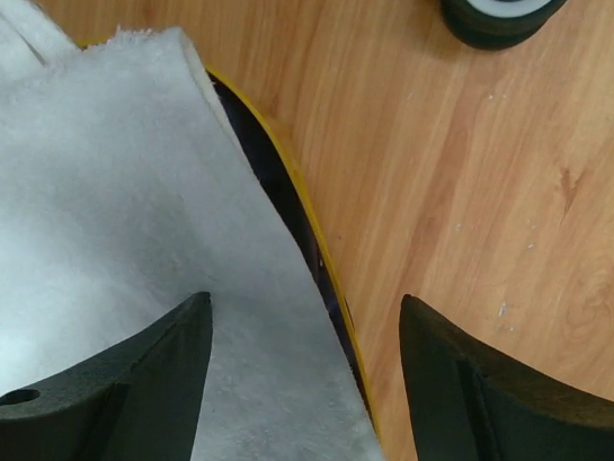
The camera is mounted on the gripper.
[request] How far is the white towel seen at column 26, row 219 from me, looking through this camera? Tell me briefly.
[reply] Depth: 0.135 metres.
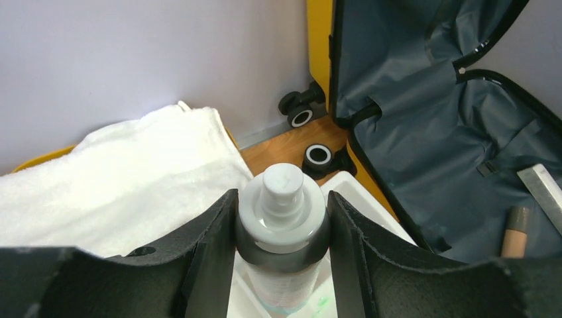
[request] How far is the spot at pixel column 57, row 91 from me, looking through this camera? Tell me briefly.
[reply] Depth: 0.339 metres.
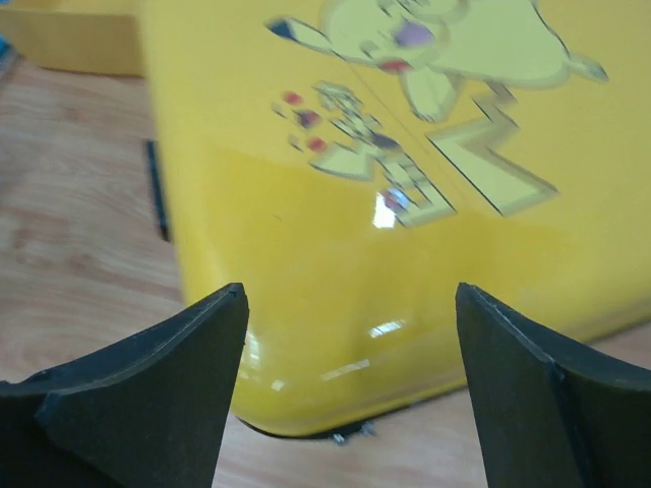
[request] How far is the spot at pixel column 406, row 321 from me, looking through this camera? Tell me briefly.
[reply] Depth: 0.223 metres.
